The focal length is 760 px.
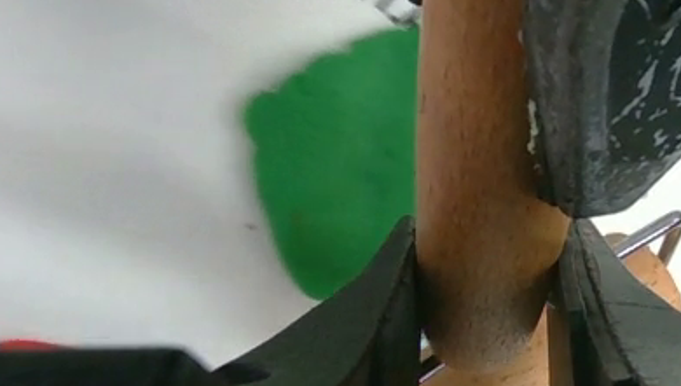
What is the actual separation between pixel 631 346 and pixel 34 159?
0.561 feet

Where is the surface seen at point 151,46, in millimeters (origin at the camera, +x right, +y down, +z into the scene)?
(-48, -39, 210)

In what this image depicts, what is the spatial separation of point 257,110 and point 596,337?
0.142m

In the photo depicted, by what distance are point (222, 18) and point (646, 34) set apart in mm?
167

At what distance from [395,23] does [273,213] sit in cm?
6.3

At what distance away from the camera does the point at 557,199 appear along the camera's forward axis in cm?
8.4

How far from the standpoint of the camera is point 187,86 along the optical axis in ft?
0.694

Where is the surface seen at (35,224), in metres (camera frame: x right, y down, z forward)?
(-0.076, 0.007, 0.213)

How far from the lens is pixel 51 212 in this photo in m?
0.213

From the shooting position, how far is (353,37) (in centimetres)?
21.3

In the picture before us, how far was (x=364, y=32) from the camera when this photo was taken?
213 mm

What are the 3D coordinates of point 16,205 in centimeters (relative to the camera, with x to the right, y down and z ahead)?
(-8.0, 0.2, 21.2)

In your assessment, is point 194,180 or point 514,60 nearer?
point 514,60

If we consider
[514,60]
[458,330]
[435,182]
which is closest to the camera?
[514,60]

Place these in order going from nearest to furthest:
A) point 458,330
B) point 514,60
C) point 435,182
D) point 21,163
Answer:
point 514,60
point 435,182
point 458,330
point 21,163

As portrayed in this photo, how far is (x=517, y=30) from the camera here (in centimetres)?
7.6

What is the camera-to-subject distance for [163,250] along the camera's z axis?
0.216m

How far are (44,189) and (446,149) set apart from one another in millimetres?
146

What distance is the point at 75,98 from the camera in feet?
0.688

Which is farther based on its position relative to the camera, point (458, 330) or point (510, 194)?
point (458, 330)

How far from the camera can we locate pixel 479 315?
120 mm

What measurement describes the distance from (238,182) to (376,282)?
0.113 m

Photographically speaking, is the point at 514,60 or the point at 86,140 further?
the point at 86,140
